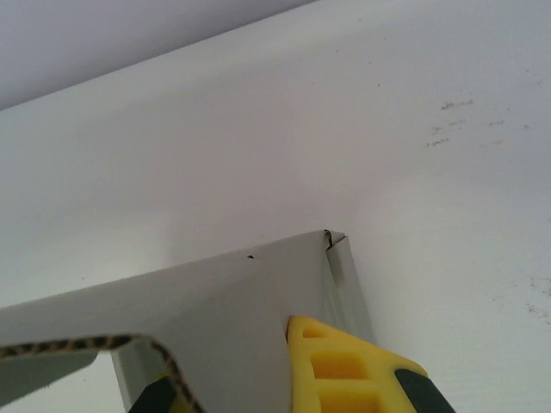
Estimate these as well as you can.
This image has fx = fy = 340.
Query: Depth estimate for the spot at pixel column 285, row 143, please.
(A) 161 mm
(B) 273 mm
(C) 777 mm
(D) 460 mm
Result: (B) 273 mm
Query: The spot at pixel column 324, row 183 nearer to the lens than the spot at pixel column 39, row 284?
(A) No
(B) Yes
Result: (B) Yes
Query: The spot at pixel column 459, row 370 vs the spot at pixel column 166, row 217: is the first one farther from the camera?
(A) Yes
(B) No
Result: (B) No
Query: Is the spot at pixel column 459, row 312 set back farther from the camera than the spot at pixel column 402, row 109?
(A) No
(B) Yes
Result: (A) No
